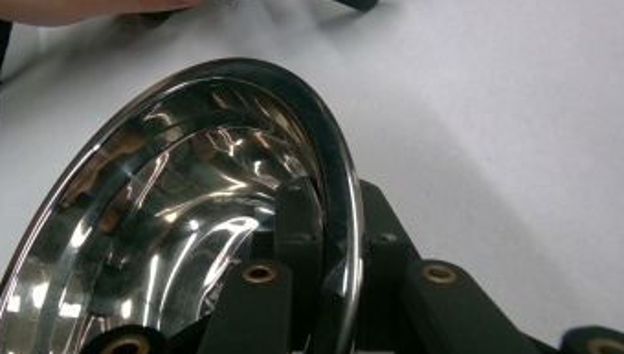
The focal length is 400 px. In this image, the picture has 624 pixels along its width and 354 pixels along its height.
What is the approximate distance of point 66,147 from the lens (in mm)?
220

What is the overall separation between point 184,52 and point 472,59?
5.87 inches

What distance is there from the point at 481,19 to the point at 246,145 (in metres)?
0.106

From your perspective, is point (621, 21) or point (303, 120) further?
point (621, 21)

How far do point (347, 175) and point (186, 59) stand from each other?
0.165 m

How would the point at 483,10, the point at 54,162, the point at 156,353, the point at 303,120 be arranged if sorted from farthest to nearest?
the point at 54,162, the point at 483,10, the point at 303,120, the point at 156,353

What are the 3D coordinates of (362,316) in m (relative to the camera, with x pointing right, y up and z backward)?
(0.010, -0.027, -0.078)

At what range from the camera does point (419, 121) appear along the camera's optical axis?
0.503ft

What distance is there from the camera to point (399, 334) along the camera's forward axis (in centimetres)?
7.5

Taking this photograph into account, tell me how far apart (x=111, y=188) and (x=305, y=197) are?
116 mm

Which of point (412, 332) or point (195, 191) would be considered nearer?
point (412, 332)

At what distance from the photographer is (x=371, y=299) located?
0.256ft

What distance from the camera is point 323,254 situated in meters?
0.080

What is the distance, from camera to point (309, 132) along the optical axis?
97 millimetres

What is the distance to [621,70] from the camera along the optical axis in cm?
13.6

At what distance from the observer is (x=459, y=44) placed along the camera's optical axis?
0.162 m

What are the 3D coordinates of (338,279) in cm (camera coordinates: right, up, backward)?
(0.5, -2.0, -7.6)

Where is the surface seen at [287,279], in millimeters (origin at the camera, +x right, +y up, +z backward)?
(-4, -18, -70)

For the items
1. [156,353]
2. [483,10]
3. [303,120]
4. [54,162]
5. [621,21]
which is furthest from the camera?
[54,162]

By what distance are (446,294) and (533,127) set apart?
0.096 metres

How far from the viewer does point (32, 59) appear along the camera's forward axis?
0.912 ft

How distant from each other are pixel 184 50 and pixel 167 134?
75 millimetres

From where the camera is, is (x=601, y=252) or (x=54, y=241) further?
(x=54, y=241)
